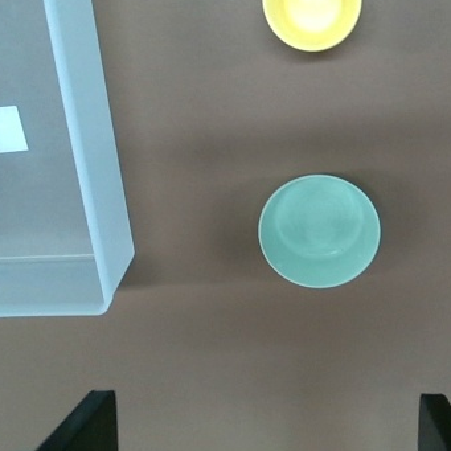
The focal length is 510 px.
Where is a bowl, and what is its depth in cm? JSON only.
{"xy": [318, 228], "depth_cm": 55.2}
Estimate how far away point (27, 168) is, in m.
0.531
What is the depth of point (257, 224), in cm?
55.0
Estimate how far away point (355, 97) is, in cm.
50.3
